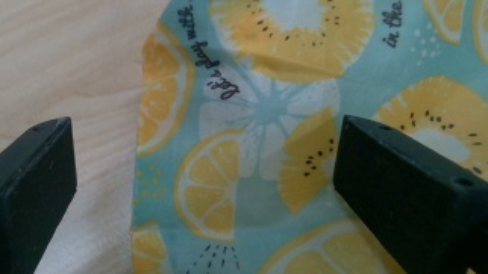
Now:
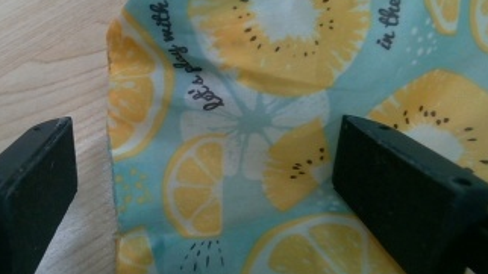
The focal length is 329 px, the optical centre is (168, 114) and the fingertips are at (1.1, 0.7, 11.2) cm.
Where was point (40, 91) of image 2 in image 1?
[83, 122]
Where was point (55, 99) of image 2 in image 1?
[96, 129]
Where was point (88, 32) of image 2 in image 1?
[126, 70]
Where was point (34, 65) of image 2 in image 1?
[78, 98]
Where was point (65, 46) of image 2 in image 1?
[106, 82]
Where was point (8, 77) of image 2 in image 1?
[55, 108]
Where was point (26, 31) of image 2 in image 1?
[71, 67]
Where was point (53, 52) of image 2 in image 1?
[95, 87]
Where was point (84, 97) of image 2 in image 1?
[122, 128]
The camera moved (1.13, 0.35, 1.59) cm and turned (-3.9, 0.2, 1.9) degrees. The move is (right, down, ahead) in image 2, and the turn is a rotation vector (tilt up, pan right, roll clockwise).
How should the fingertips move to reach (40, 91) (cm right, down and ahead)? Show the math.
Same point in image 1: (83, 122)
Lens distortion: small
Corrected for the turn = (83, 122) rotated by (3.9, -0.2, -1.9) degrees = (82, 102)
Shift in x = 82 - 40 = 42 px
Pixels from centre = 82 - 168 = -86 px
Depth = (focal length × move right - pixels from centre × move ahead) / shift = (329 × 1.13 - (-86) × 1.59) / 42 = (371.77 - (-136.74)) / 42 = 508.51 / 42 = 12.1 cm
Right of the camera = (x - centre x) × depth / focal length = (40 - 168) × 12.1 / 329 = -4.7 cm
Down from the camera = (y - centre y) × depth / focal length = (91 - 114) × 12.1 / 329 = -0.8 cm
Offset = (right, down, depth) - fingertips = (-4.7, -0.8, 12.1) - (1.1, 0.7, 11.2) = (-5.8, -1.5, 0.9) cm
If I closed now, would that point be between the fingertips? no
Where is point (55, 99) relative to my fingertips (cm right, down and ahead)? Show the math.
Same point in image 1: (96, 129)
Lens distortion: small
Corrected for the turn = (96, 129) rotated by (3.9, -0.2, -1.9) degrees = (95, 109)
Shift in x = 95 - 55 = 40 px
Pixels from centre = 95 - 168 = -73 px
Depth = (focal length × move right - pixels from centre × move ahead) / shift = (329 × 1.13 - (-73) × 1.59) / 40 = (371.77 - (-116.07)) / 40 = 487.84 / 40 = 12.2 cm
Right of the camera = (x - centre x) × depth / focal length = (55 - 168) × 12.2 / 329 = -4.2 cm
Down from the camera = (y - centre y) × depth / focal length = (99 - 114) × 12.2 / 329 = -0.6 cm
Offset = (right, down, depth) - fingertips = (-4.2, -0.6, 12.2) - (1.1, 0.7, 11.2) = (-5.3, -1.3, 1.0) cm
If I closed now, would that point be between the fingertips? no
